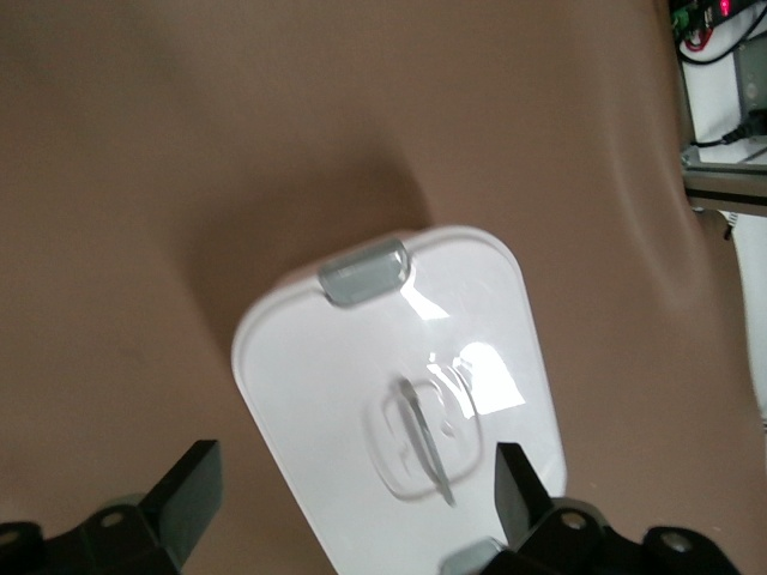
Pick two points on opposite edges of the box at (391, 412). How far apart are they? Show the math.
Physical size ≈ 23.5 cm
Opposite edges: (280, 467), (537, 341)
Apparent size = √((537 - 280)² + (467 - 341)²) = 286 px
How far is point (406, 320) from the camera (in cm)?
35.5
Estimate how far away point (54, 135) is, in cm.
39.8
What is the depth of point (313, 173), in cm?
45.7
